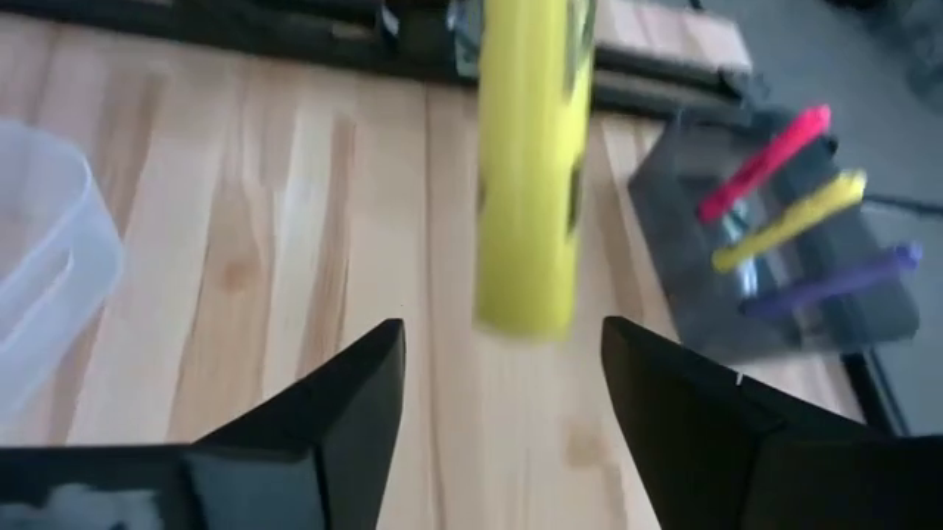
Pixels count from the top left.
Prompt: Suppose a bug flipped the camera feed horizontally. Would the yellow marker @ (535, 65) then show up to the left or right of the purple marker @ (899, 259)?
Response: right

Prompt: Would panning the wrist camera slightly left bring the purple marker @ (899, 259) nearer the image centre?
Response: no

